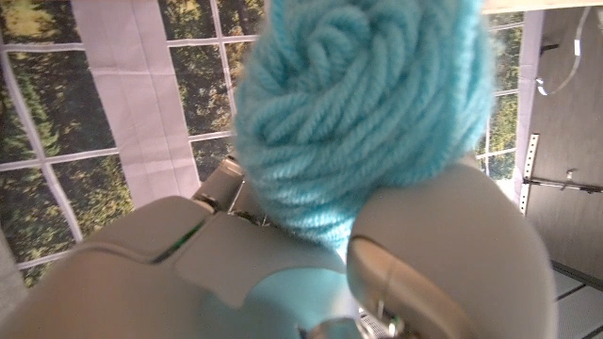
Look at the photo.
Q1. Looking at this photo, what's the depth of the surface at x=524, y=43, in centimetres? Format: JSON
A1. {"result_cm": 73.2}

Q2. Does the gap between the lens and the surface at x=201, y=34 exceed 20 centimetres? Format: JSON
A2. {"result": true}

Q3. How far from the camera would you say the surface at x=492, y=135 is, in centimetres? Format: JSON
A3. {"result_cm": 77.1}

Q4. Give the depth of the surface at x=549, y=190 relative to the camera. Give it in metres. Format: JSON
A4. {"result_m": 0.828}

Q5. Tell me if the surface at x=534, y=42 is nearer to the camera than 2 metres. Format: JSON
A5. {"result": true}

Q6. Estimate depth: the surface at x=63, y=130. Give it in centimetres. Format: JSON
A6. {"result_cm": 44.2}

